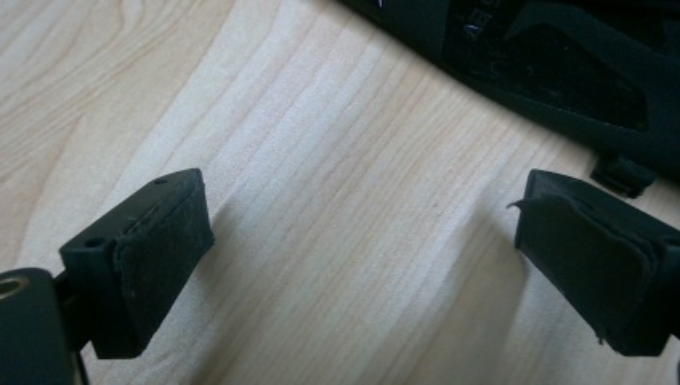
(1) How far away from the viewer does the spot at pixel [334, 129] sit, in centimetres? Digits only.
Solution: 10.9
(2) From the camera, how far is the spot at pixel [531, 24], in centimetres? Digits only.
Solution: 10.6
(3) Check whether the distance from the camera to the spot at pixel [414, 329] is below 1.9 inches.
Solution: No
